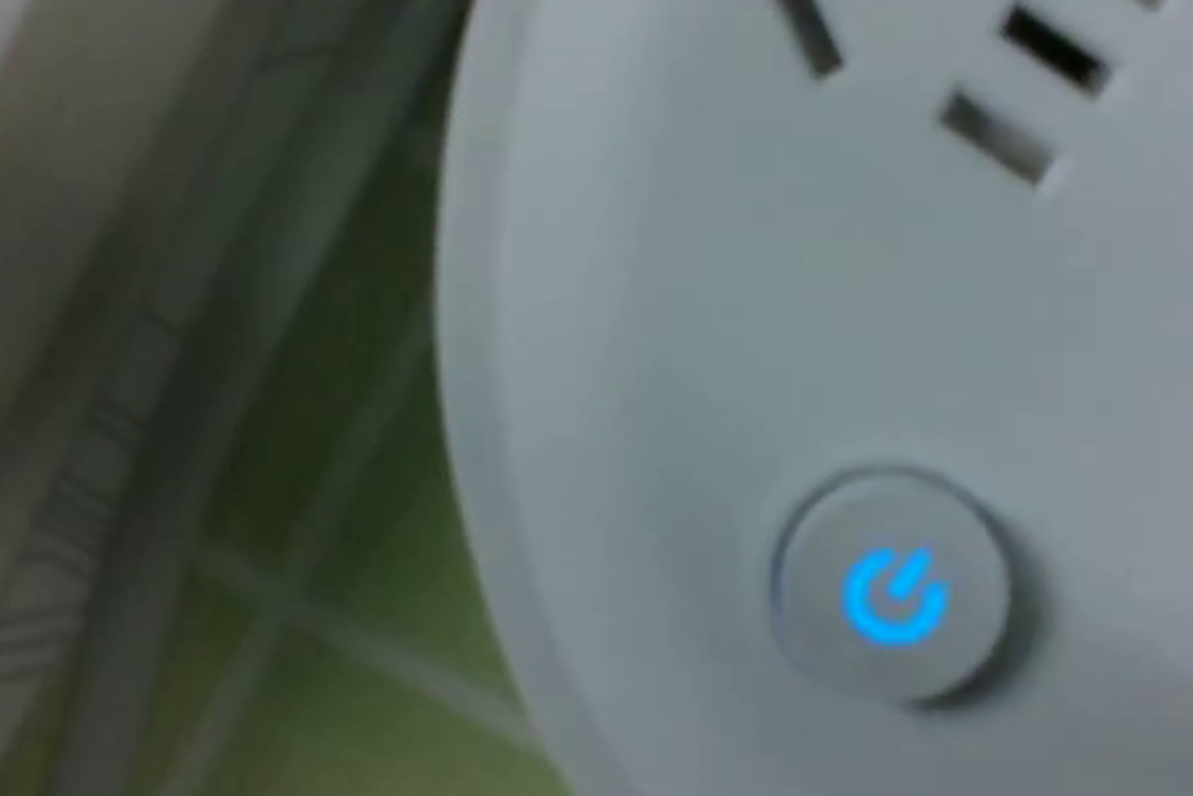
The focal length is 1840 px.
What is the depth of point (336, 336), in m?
0.153
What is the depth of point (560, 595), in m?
0.125
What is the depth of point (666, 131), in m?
0.118
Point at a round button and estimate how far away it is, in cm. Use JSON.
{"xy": [892, 585], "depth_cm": 11.9}
